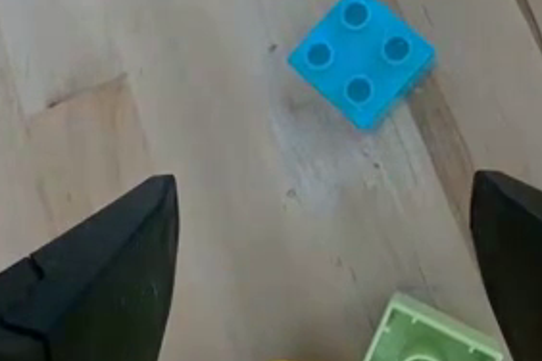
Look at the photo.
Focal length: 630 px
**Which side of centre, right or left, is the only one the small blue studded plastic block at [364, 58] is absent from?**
Left

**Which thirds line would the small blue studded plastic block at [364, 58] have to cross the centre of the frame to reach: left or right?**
Left

